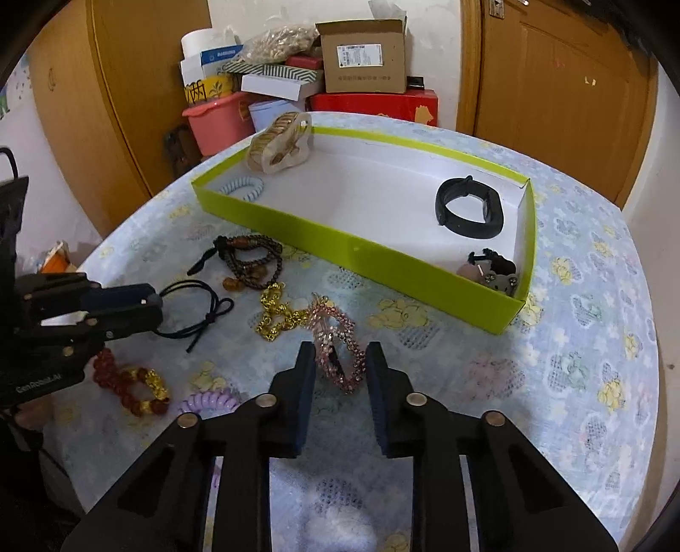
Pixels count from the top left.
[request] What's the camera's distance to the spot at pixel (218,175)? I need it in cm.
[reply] 23
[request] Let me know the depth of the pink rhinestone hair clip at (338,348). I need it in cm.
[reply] 13
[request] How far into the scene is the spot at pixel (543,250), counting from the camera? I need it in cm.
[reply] 16
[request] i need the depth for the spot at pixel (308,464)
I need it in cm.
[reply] 10
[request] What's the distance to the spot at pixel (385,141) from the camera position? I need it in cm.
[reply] 23
